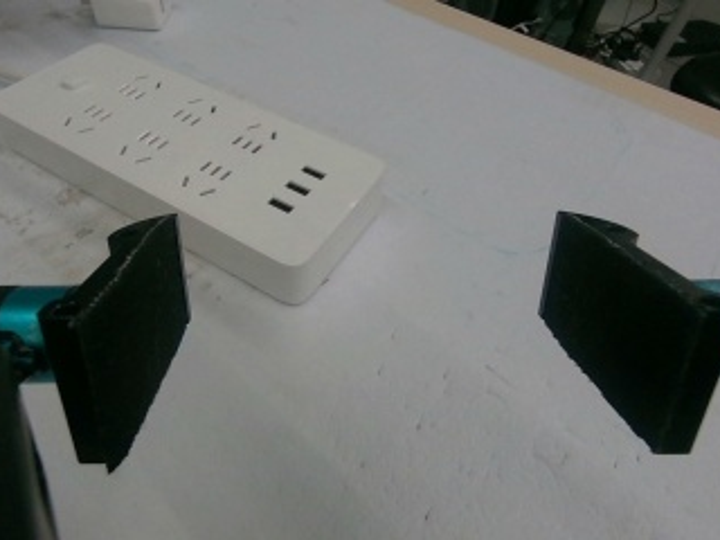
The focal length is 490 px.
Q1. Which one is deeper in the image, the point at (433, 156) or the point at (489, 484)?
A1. the point at (433, 156)

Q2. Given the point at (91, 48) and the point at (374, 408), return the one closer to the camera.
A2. the point at (374, 408)

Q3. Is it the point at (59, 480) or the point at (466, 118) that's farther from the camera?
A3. the point at (466, 118)

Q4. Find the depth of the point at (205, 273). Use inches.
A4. 9.2 inches

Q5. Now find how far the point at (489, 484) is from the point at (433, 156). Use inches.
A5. 7.7 inches

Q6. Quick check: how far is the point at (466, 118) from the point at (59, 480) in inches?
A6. 12.0 inches

